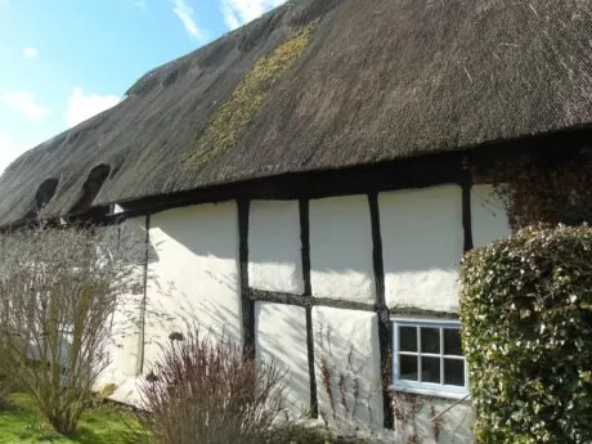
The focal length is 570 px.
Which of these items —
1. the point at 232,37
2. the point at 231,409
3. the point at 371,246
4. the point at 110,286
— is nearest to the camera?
the point at 231,409

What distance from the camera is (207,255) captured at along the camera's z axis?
7448 mm

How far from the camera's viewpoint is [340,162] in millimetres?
5489

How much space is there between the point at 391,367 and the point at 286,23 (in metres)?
6.73

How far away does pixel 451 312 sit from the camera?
5.06 meters

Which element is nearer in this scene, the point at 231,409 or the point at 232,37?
the point at 231,409

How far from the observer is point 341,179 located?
5970 millimetres

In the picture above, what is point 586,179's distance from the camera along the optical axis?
15.2ft

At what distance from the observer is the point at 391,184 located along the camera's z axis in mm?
5567

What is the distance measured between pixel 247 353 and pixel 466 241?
9.06 ft

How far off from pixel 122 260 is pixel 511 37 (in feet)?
17.2

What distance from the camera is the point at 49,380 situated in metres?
6.56

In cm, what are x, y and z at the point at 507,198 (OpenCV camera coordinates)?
(182, -20, 488)

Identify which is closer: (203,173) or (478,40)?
(478,40)

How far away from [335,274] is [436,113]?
6.28ft

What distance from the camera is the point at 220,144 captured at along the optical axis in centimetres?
735

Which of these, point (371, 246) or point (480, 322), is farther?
point (371, 246)

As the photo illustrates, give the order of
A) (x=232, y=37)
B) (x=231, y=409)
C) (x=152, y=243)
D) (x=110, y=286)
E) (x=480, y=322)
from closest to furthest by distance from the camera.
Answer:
1. (x=480, y=322)
2. (x=231, y=409)
3. (x=110, y=286)
4. (x=152, y=243)
5. (x=232, y=37)

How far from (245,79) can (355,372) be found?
5.20 meters

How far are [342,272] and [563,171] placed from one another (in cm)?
229

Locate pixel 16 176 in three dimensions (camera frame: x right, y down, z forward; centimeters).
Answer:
(-765, -123, 1597)

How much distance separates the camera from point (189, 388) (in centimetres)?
473

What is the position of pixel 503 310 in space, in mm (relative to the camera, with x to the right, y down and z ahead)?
(1350, 577, 3672)
